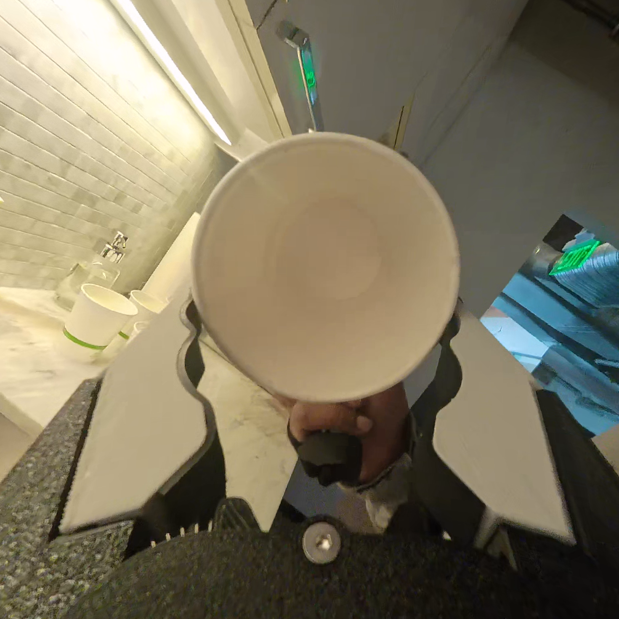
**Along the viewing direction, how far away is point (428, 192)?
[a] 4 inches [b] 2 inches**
[a]

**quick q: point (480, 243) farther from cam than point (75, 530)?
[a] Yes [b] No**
[a]

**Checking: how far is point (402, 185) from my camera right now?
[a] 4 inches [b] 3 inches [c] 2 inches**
[a]

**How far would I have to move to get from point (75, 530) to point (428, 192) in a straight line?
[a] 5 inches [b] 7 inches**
[a]

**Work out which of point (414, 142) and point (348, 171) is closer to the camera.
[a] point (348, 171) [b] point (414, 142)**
[a]

